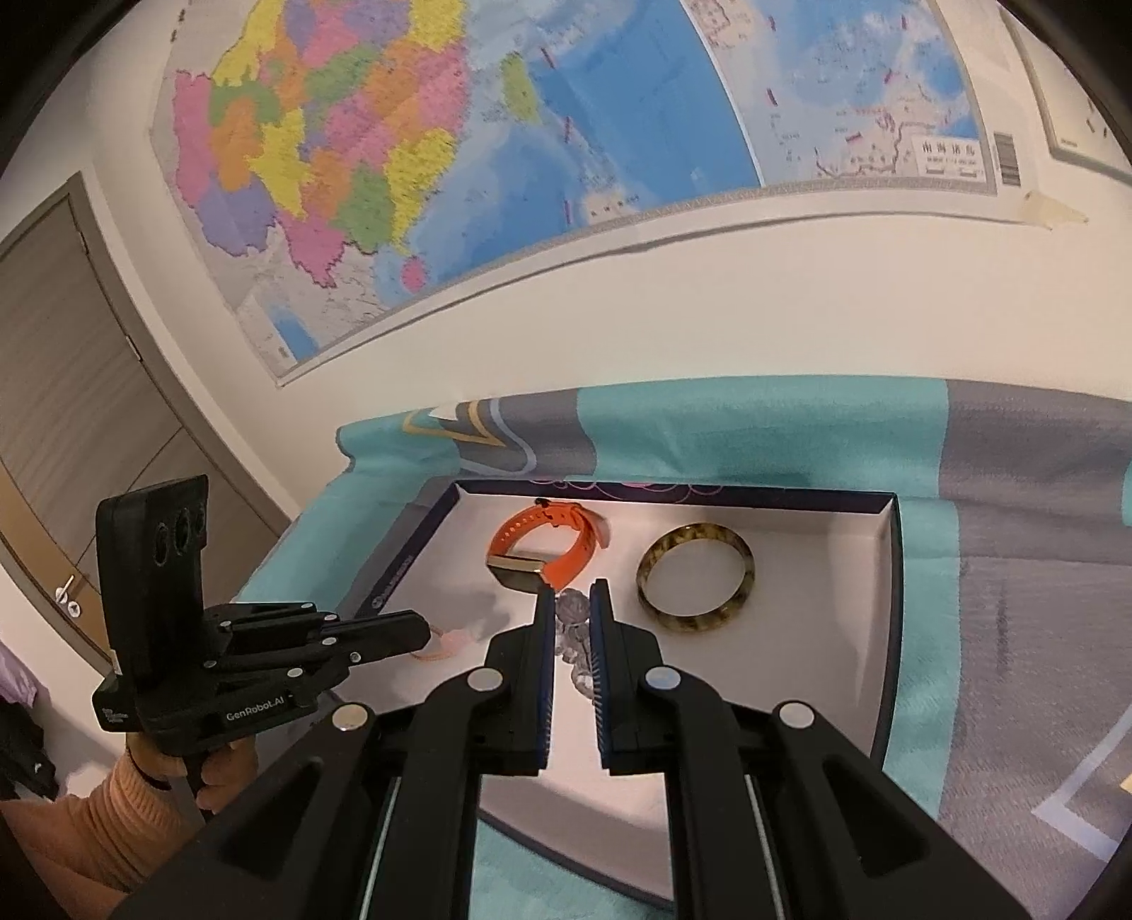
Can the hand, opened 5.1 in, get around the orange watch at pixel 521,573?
yes
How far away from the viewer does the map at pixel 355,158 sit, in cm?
24.0 cm
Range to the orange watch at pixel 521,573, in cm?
23.9 cm
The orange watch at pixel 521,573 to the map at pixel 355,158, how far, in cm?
34.5 cm
